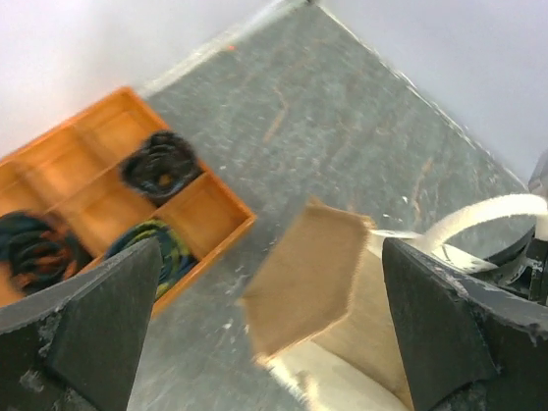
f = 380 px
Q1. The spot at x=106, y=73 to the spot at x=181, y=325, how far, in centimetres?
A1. 33.9 cm

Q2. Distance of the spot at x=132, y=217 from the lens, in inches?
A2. 19.9 in

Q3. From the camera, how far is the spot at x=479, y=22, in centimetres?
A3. 58.2 cm

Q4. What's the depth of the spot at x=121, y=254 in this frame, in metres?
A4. 0.125 m

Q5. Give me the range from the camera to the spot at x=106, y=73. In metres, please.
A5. 0.495 m

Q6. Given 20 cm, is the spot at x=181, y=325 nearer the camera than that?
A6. No

